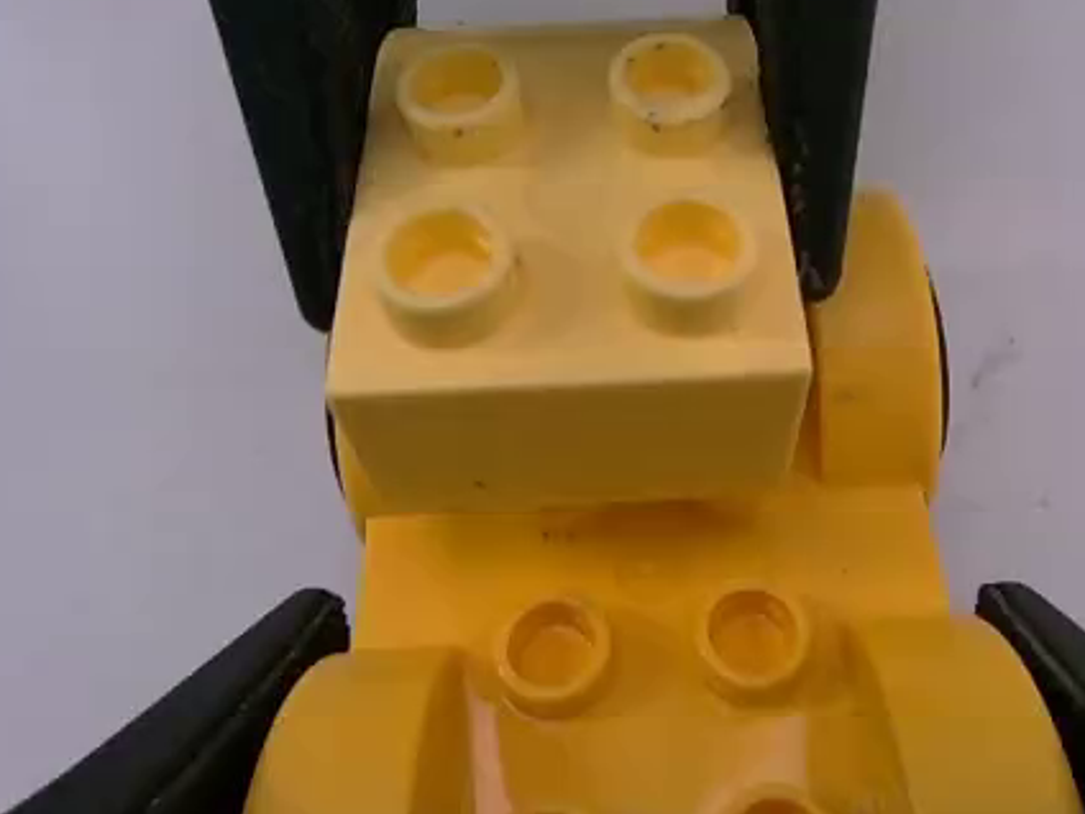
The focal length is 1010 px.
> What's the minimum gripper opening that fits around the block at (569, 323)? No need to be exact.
3 centimeters, roughly.
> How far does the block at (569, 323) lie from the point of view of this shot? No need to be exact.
That's 7 centimeters.
